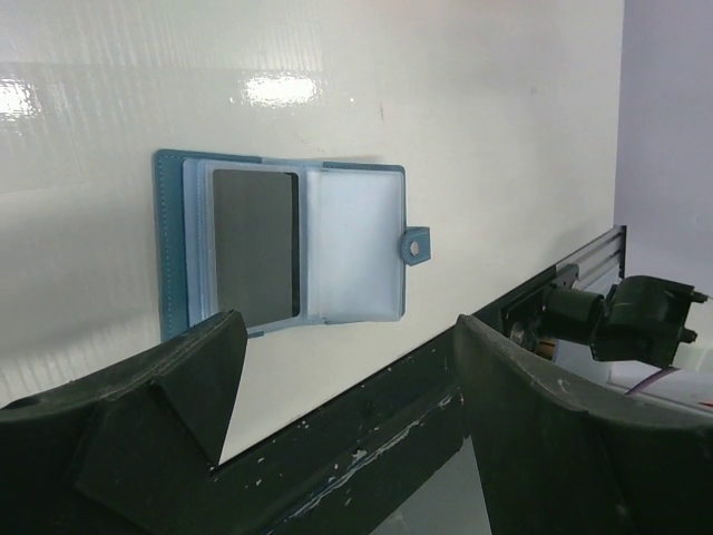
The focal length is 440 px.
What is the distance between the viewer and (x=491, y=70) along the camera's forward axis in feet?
1.289

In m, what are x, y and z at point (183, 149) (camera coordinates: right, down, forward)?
(-0.088, -0.060, 0.215)

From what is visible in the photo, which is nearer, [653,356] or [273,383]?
[273,383]

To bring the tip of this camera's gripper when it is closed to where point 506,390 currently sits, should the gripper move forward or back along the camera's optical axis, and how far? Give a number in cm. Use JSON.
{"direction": "back", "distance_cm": 5.6}

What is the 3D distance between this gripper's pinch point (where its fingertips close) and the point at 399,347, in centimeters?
21.4

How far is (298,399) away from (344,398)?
0.144 feet

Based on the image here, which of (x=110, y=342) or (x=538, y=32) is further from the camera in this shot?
(x=538, y=32)

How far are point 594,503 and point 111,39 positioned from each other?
0.233 m

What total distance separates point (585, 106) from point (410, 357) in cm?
41.3

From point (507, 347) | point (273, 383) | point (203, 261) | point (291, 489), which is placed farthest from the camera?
point (291, 489)

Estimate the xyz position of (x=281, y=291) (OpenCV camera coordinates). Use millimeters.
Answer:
(-47, 12, 257)

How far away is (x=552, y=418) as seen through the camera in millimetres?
71

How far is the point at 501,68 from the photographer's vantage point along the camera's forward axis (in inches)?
15.91

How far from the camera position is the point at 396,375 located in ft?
1.171

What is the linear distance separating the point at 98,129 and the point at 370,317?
0.185 metres

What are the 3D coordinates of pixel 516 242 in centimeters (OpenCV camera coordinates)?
(16.7, -3.2, 47.0)

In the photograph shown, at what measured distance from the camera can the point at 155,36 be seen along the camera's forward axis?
0.200 meters

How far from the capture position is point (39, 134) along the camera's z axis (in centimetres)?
17.5

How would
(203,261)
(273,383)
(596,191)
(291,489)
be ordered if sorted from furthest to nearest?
1. (596,191)
2. (291,489)
3. (273,383)
4. (203,261)

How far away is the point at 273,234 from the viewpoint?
0.817 ft

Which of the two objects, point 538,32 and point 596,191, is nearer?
point 538,32

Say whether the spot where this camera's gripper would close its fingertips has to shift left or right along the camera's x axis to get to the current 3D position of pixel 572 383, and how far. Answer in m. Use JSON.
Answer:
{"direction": "right", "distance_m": 0.046}

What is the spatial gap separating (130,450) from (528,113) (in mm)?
474

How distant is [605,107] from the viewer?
1.960 ft

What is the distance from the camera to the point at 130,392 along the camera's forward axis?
79mm

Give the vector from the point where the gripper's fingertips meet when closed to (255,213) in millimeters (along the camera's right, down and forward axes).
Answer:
(-54, -48, 91)

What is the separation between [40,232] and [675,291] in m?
0.507
